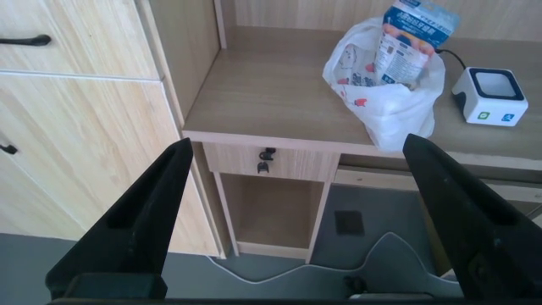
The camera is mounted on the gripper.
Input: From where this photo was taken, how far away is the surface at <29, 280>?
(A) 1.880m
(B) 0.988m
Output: (B) 0.988m
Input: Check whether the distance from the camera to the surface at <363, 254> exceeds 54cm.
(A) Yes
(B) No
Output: (A) Yes
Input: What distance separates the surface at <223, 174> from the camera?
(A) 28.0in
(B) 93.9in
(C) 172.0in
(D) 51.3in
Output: (A) 28.0in
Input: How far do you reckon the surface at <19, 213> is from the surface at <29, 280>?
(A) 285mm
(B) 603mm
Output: (A) 285mm
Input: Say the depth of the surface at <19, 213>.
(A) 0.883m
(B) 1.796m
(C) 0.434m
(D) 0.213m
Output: (A) 0.883m
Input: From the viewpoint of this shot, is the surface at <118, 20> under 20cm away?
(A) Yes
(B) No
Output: (B) No
